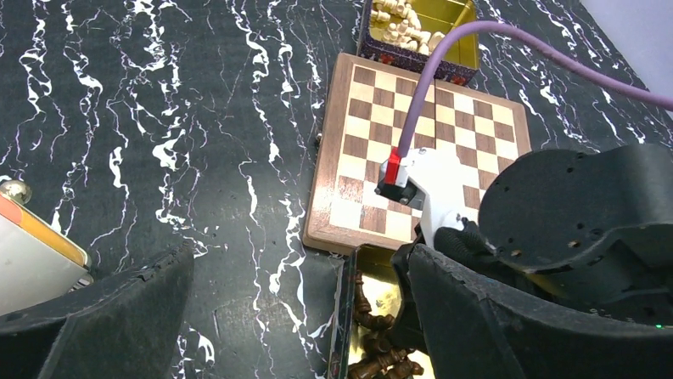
What's the along-axis gap between the gripper tips and the board at (471, 122)? Roughly is fine. approximately 328 millimetres
Please report the distance between the fingertips and the chessman at (384, 370). Roughly is fine. approximately 248 millimetres
In order to align with the board at (471, 122), should the arm translate left or right? right
